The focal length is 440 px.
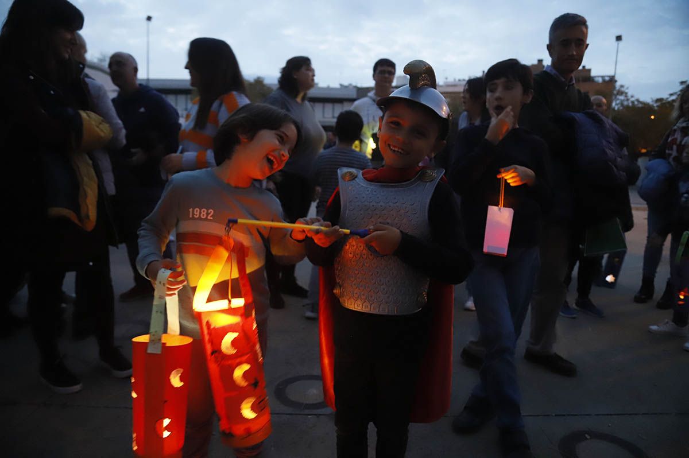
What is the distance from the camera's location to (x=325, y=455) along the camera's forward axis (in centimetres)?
201

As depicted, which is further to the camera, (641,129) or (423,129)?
(641,129)

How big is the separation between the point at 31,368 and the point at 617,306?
190 inches

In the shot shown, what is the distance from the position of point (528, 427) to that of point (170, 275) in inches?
78.5

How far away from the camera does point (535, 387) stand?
2.68 meters

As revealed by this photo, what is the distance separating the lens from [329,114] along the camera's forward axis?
142ft

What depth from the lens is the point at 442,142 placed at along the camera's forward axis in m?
1.62

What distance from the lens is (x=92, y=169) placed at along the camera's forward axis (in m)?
2.39

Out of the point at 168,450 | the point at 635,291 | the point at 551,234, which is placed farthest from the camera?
the point at 635,291

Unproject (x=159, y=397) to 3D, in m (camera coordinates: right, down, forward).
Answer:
(-0.53, 0.48, 1.24)

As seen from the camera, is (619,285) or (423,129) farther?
(619,285)

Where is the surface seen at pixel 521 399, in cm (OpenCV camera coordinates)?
(92, 89, 228)

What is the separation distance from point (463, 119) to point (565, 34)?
64.8 inches

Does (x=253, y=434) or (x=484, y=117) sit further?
(x=484, y=117)

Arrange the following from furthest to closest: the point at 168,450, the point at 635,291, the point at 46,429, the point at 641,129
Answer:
the point at 641,129 → the point at 635,291 → the point at 46,429 → the point at 168,450

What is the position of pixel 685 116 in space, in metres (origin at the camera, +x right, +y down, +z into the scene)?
(2.76, -0.91, 3.53)

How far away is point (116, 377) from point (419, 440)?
1.81 m

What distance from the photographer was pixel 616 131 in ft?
8.51

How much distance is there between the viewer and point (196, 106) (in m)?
2.49

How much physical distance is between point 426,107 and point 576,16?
5.45 feet

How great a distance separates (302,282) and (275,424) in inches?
102

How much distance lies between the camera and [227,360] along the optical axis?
1.34 metres

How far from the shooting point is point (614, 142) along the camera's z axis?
8.32 ft
